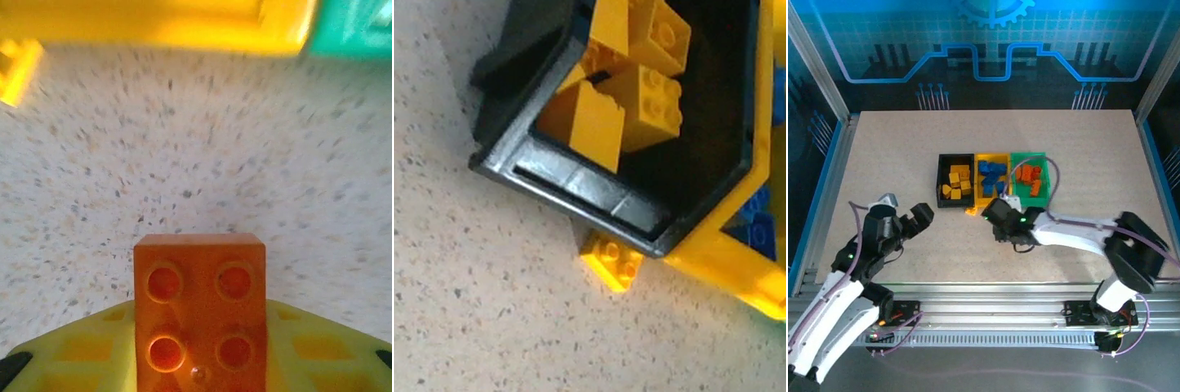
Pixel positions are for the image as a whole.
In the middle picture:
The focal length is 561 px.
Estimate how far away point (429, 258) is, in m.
0.24
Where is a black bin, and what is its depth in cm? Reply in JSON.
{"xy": [568, 180], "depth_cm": 25.0}
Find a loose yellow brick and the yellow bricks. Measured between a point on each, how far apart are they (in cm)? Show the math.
Loose yellow brick: pixel (616, 258), depth ≈ 29.2 cm
Yellow bricks: pixel (633, 74), depth ≈ 29.2 cm
Gap in the image plane ≈ 9.7 cm
Depth gap = 29.2 − 29.2 = 0.0 cm
Straight-line distance = √(gap in the image plane² + depth gap²) = √(9.7² + 0.0²) = 9.7 cm
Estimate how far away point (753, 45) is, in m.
0.29
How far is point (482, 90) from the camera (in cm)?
27.4
